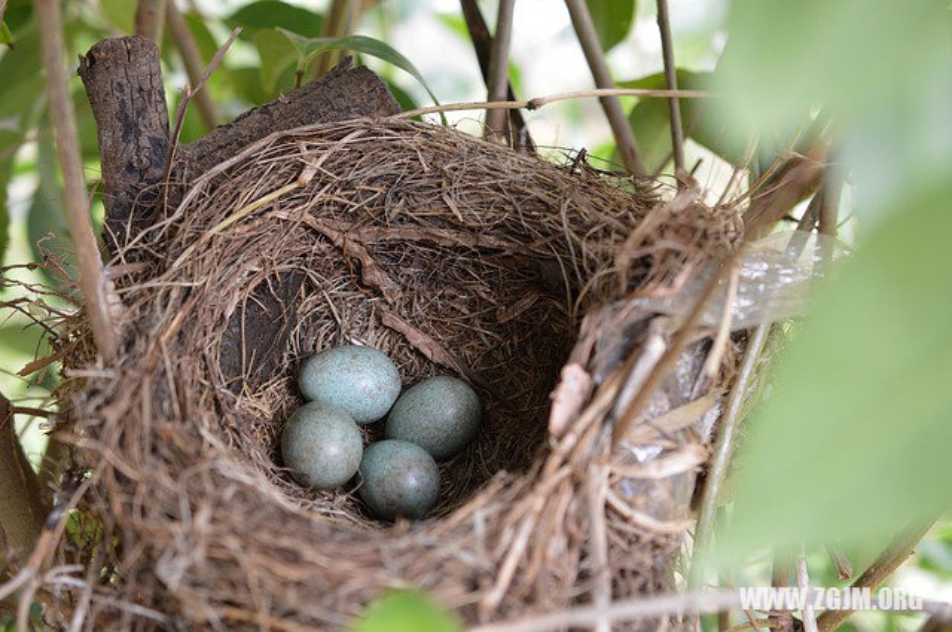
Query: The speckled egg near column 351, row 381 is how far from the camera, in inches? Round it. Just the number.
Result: 17
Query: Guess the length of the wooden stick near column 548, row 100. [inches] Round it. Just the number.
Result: 3
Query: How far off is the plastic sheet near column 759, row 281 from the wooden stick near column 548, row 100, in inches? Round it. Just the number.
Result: 3
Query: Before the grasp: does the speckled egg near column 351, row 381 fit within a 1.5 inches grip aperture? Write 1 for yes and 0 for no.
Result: 1
